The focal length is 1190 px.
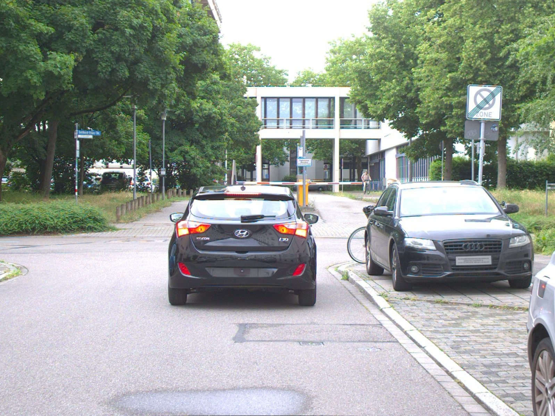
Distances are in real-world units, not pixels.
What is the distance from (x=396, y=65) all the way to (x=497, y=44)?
7.08 m

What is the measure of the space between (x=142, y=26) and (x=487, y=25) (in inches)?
754

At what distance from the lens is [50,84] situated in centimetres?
3652

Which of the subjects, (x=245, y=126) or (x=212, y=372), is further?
(x=245, y=126)

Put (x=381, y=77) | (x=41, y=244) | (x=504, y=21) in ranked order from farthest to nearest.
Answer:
(x=381, y=77)
(x=504, y=21)
(x=41, y=244)

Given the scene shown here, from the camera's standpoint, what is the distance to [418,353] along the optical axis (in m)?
10.5

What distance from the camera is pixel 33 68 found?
36274mm

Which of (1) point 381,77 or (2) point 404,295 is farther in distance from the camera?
(1) point 381,77

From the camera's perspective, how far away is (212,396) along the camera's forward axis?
28.0 ft

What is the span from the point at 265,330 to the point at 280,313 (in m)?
1.60

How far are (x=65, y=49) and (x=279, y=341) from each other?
2843 centimetres

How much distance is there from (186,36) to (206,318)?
3215 centimetres

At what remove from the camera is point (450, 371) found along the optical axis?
974cm

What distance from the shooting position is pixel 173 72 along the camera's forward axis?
3971cm

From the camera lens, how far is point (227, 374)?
9.37m

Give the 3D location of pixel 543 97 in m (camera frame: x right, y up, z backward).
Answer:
(11.36, 4.70, -51.02)

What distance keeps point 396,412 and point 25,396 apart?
8.70ft

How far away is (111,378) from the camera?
9.12 m

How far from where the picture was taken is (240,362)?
33.1 feet

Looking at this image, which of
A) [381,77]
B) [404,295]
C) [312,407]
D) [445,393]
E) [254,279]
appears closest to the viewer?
[312,407]

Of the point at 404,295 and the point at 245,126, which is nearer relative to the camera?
the point at 404,295

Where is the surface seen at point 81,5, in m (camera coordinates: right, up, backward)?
(-6.46, 6.62, -39.02)

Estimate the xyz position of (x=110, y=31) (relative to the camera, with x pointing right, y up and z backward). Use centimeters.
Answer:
(-535, 565, -3807)
